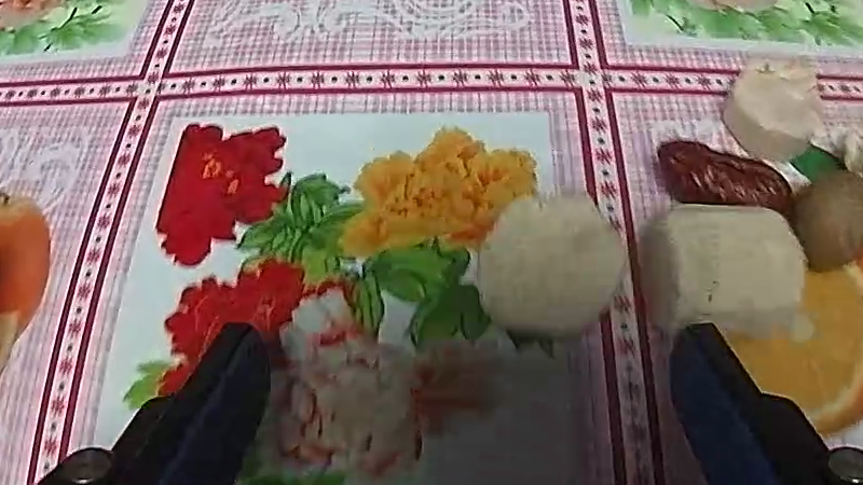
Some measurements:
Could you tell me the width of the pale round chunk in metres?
0.027

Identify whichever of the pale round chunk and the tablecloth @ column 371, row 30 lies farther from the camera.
tablecloth

